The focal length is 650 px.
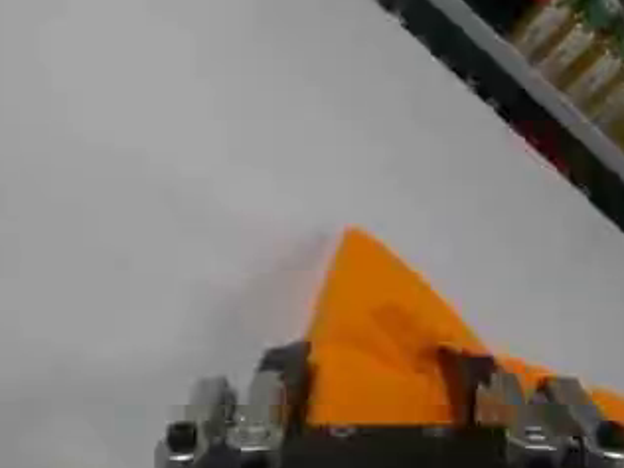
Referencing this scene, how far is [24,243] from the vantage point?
0.624 feet

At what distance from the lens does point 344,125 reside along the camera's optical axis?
37.5 centimetres

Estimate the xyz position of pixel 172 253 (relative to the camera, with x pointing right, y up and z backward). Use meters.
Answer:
(-0.047, -0.006, -0.226)

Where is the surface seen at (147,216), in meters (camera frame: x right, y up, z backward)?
(-0.057, 0.006, -0.229)

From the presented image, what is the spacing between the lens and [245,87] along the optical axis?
0.326 meters

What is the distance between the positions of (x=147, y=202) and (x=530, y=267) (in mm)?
284

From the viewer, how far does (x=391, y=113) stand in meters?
0.434

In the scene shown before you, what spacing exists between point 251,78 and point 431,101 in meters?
0.212

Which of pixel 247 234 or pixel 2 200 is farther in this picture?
pixel 247 234

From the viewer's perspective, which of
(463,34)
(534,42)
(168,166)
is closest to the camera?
(168,166)

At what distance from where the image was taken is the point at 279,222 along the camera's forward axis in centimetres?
27.7

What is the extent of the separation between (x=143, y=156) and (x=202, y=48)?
0.100 m

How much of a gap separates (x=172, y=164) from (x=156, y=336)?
0.078m

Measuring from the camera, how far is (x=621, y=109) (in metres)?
1.285

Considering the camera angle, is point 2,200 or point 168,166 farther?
point 168,166

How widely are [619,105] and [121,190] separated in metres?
1.282

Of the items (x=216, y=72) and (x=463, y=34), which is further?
(x=463, y=34)

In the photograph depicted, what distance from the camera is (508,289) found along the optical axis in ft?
1.271

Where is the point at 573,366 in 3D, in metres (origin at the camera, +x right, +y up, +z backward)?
(0.155, -0.078, -0.383)

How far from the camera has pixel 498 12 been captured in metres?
1.249

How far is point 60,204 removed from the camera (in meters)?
0.207

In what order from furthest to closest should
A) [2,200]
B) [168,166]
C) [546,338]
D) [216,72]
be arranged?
[546,338] > [216,72] > [168,166] > [2,200]

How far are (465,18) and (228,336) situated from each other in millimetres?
1142
